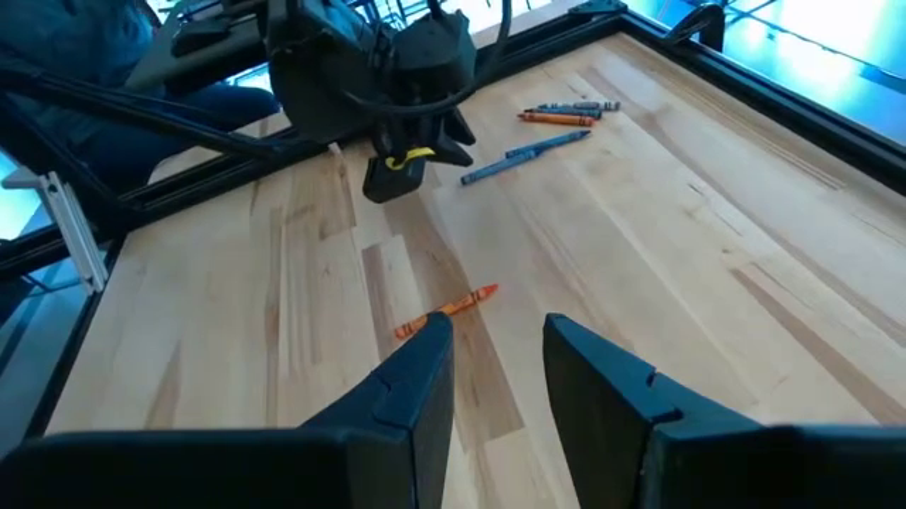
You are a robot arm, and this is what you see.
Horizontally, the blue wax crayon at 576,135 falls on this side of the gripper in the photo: right
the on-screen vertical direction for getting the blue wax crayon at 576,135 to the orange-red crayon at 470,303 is down
